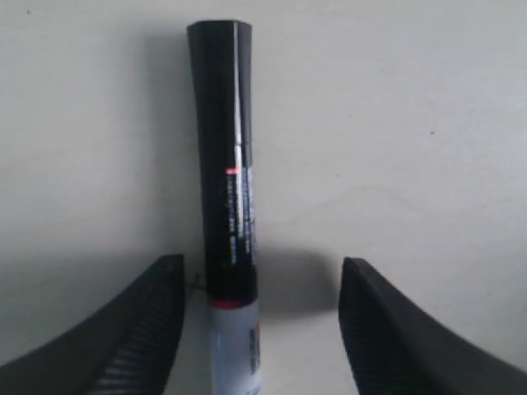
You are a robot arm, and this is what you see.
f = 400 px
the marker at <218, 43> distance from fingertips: 2.7 inches.
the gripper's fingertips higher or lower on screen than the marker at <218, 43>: Lower.
